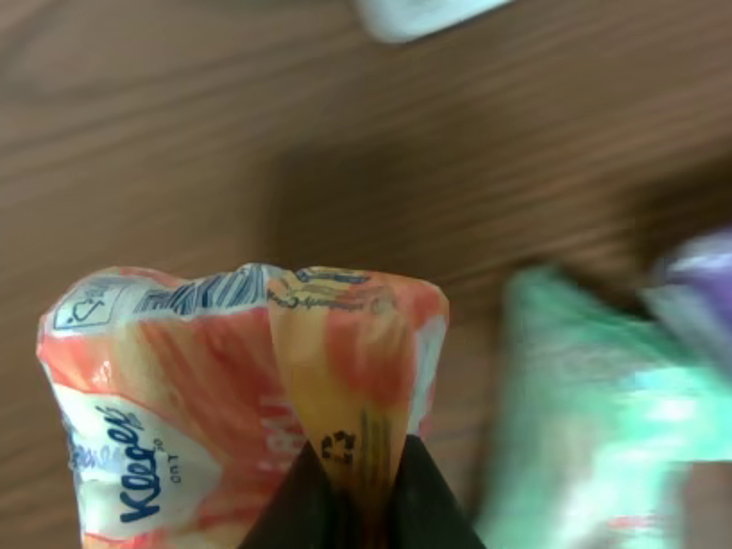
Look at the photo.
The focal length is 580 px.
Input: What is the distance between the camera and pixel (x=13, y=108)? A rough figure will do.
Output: Its depth is about 25 cm.
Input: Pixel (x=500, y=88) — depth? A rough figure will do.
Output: Looks like 22 cm.
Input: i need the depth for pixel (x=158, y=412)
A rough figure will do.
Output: Roughly 10 cm.
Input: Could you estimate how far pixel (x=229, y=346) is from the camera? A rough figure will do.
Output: It's about 9 cm away.
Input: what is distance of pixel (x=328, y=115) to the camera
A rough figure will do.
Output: I'd say 23 cm.
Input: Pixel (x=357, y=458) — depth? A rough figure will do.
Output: The depth is 7 cm.
